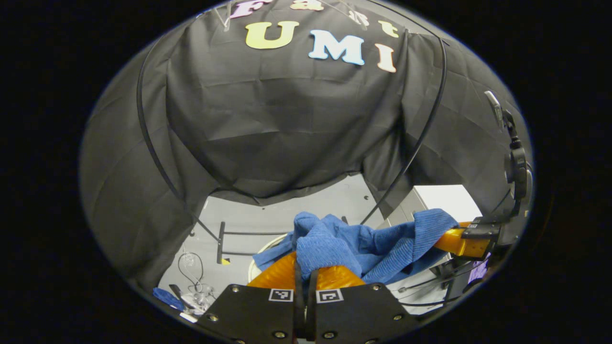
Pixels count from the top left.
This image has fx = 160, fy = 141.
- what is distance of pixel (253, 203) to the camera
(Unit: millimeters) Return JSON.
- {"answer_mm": 1132}
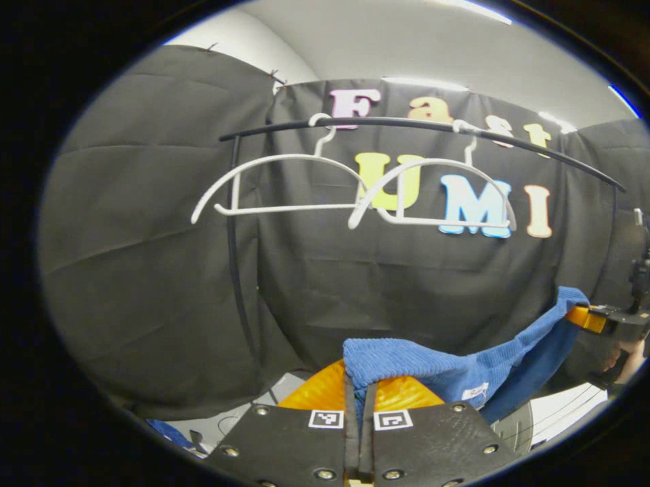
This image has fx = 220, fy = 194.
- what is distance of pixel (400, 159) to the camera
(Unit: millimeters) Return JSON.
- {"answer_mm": 932}
